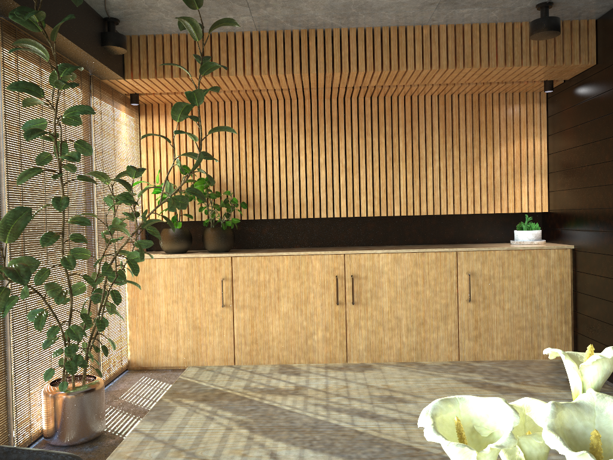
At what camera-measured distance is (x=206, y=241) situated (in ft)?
19.7

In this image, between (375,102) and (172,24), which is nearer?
(172,24)

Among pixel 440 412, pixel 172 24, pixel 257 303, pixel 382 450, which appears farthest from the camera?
pixel 257 303

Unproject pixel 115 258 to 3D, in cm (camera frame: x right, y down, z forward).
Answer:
(-154, 23, 430)

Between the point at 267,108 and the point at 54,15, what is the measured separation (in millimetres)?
2835

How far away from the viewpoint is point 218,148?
640cm

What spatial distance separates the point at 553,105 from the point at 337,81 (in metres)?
2.59

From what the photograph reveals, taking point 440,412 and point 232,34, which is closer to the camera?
point 440,412

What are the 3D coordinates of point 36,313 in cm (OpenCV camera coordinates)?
(-192, 60, 378)

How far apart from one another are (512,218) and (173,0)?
4.56 metres

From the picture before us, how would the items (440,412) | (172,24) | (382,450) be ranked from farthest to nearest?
(172,24), (382,450), (440,412)

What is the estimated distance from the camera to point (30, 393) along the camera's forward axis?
3.89 metres

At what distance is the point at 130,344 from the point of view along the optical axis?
19.3 feet

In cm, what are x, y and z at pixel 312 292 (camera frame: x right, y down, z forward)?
(7, 68, 581)

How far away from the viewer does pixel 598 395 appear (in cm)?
63

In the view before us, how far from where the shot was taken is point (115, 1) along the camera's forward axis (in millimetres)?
4452

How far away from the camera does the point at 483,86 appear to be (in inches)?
234

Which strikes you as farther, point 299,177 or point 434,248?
point 299,177

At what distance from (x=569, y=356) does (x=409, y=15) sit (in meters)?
4.75

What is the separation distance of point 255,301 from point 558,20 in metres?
3.99

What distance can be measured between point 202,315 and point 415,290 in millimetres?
2346

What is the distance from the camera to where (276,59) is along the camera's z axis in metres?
5.35

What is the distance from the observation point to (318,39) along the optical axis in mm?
5219
